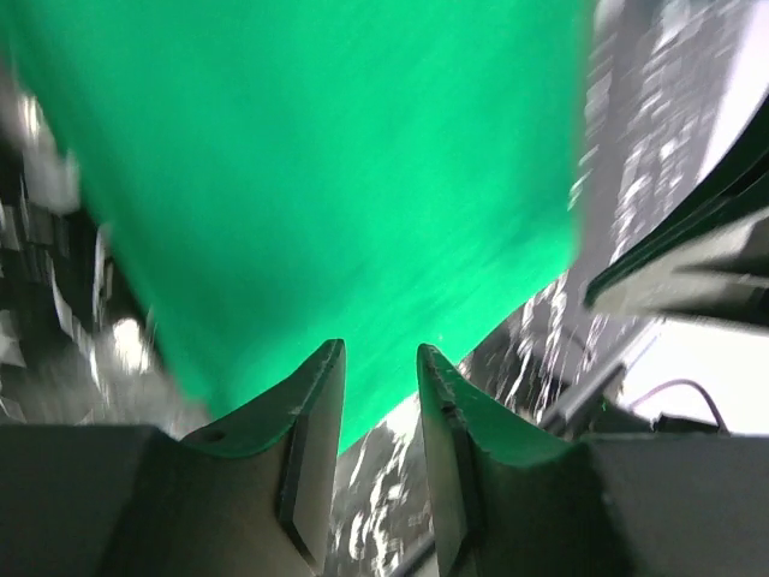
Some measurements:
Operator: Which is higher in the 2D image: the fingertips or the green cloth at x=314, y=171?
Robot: The green cloth at x=314, y=171
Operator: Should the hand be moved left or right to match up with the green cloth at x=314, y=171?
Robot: Left
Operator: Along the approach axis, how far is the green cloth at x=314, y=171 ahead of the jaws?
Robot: 1.8 in
